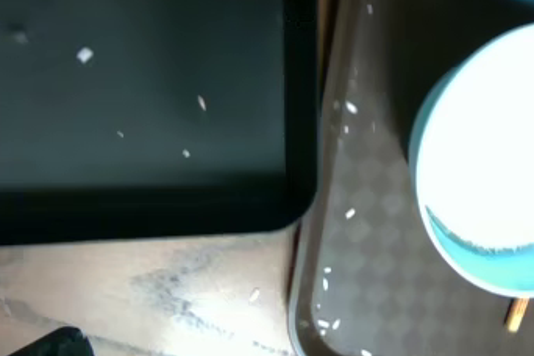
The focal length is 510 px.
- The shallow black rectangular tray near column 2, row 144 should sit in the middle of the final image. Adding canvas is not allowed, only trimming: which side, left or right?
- right
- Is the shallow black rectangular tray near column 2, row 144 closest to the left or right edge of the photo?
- left
